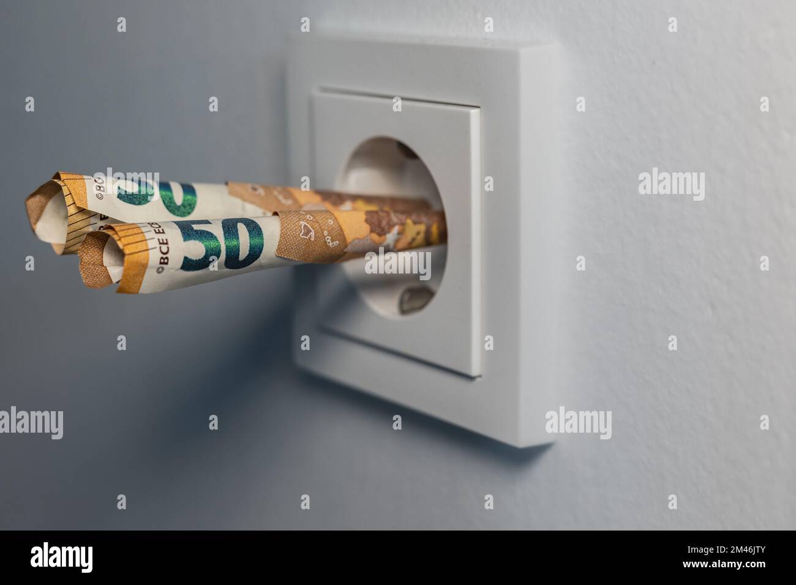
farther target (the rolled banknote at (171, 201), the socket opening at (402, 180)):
socket opening
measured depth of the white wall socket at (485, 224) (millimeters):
275
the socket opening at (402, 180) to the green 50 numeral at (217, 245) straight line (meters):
0.080
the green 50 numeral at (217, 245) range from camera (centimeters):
24.8
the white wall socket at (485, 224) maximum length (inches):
3.2
